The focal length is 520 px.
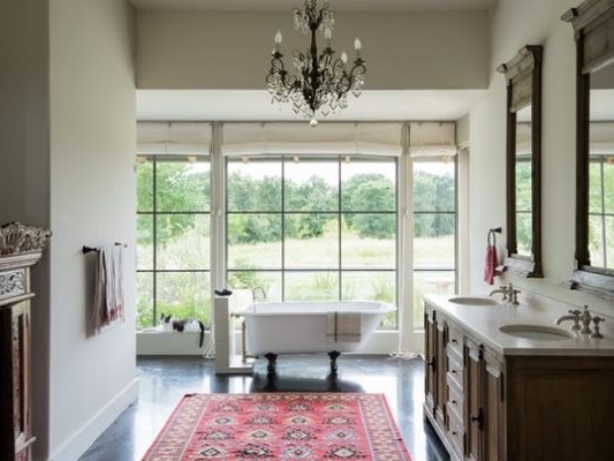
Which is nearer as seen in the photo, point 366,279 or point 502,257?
point 502,257

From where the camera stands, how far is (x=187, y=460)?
11.0ft

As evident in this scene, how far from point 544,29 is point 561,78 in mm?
474

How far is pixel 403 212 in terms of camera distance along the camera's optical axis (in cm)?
608

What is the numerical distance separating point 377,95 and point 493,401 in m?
3.08

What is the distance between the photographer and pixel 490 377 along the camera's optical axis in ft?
8.41

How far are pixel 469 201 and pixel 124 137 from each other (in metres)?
3.47

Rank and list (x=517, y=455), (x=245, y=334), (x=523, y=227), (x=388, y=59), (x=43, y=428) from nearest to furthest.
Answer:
(x=517, y=455) < (x=43, y=428) < (x=523, y=227) < (x=388, y=59) < (x=245, y=334)

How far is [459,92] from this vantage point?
4656 millimetres

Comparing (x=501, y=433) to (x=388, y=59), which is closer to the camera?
(x=501, y=433)

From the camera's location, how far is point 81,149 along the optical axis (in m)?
3.52

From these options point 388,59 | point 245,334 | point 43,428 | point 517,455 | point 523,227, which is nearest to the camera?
point 517,455

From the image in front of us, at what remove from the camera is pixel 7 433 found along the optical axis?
244 centimetres

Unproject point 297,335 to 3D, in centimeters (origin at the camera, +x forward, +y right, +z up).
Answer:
(523, -9, -105)

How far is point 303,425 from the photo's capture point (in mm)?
3934

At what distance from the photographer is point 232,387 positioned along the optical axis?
4.92m

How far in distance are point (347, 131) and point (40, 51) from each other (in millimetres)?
3580

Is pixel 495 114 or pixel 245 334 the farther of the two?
pixel 245 334

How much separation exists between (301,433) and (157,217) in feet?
11.1

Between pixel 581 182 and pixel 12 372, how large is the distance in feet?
10.00

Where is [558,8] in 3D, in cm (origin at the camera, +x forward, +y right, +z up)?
(321, 155, 137)

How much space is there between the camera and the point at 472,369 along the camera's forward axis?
9.31ft

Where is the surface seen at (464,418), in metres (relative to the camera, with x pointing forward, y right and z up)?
(2.99, 0.90, -1.08)
